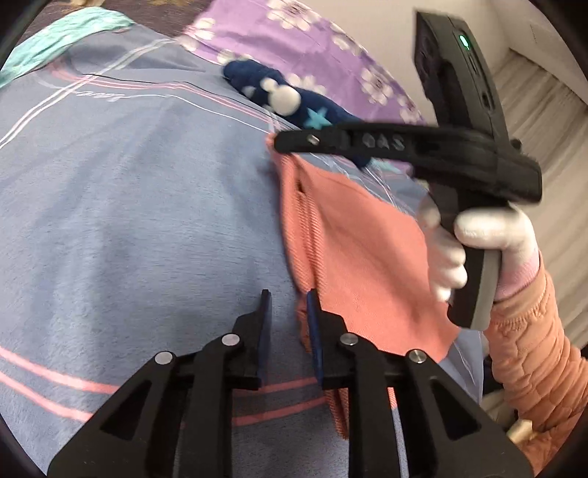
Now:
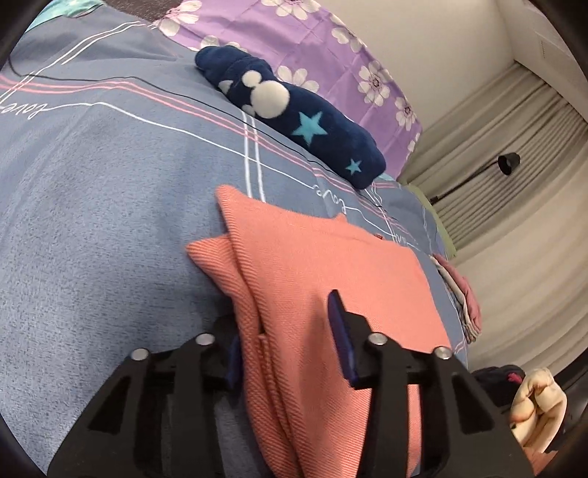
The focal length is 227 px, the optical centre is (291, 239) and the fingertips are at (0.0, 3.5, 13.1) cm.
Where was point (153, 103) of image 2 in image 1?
[207, 99]
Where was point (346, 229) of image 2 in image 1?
[349, 183]
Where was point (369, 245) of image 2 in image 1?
[369, 199]
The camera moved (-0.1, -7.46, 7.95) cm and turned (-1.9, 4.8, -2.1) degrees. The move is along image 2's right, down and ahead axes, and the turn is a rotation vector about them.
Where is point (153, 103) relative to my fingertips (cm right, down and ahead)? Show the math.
In image 1: (207, 99)
Lens distortion: too large to triangulate
Estimated depth ≈ 14.5 cm
Right of the camera ≈ -12.1 cm
Down from the camera ≈ -11.9 cm
From the fingertips = (right, down, depth) − fingertips = (-12.1, -11.9, 14.5) − (0.0, 3.5, 13.1) = (-12.1, -15.4, 1.4) cm
Between the fingers? no
